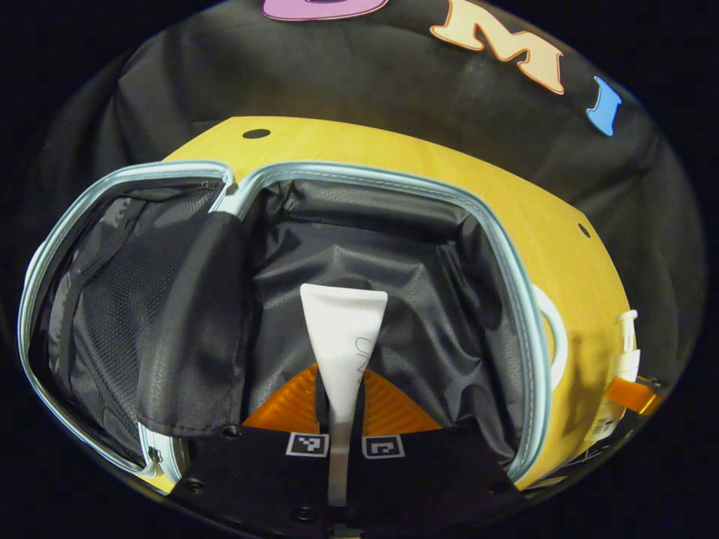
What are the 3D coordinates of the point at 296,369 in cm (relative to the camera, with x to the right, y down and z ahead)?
(-4.3, 8.0, 15.0)

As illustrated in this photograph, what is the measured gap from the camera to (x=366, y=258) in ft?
0.686

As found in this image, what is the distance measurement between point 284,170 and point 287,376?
0.600 ft

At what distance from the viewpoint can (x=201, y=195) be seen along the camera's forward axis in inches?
7.03

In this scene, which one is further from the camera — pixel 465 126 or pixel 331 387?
pixel 465 126

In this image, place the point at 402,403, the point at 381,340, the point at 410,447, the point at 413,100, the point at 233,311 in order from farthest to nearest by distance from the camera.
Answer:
the point at 413,100 → the point at 381,340 → the point at 233,311 → the point at 402,403 → the point at 410,447

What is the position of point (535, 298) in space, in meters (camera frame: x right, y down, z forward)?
(0.133, 0.023, 0.144)

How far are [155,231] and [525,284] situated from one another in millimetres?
317

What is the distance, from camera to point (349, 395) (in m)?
0.106

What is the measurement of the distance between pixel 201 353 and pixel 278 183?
6.28 inches

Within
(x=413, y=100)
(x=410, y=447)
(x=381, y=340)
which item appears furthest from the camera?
(x=413, y=100)

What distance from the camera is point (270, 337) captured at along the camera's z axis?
0.161 meters

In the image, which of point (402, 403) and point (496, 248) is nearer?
point (402, 403)

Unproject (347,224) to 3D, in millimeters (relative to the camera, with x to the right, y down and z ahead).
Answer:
(-11, -47, 219)

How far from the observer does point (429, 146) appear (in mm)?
449

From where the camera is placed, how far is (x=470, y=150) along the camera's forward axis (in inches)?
18.75

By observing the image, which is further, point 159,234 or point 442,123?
point 442,123

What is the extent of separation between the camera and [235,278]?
0.470ft

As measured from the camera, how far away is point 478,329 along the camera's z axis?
0.182 m

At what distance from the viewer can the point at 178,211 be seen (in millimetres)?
170

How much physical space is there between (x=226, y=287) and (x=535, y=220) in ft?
1.657

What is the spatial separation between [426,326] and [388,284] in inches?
2.06

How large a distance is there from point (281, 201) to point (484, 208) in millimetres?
187
